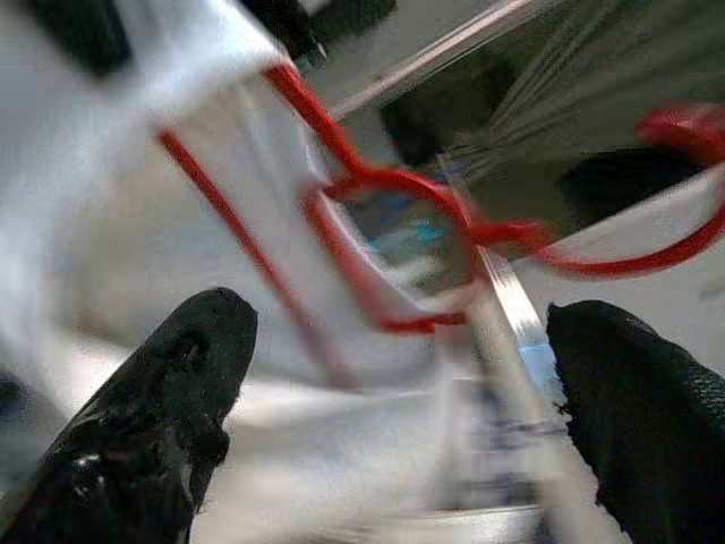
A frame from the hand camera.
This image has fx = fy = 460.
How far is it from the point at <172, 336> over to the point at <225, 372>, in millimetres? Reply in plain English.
It comes to 17 millimeters.

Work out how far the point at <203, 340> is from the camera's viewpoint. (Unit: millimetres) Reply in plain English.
Around 78 millimeters.

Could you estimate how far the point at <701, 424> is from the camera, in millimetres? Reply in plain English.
I'd say 62 millimeters.

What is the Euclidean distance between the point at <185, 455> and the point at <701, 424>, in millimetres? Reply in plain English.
74 millimeters

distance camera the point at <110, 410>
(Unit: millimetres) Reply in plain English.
Depth: 61 millimeters.

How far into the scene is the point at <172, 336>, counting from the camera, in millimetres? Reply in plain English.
Roughly 74 millimeters.

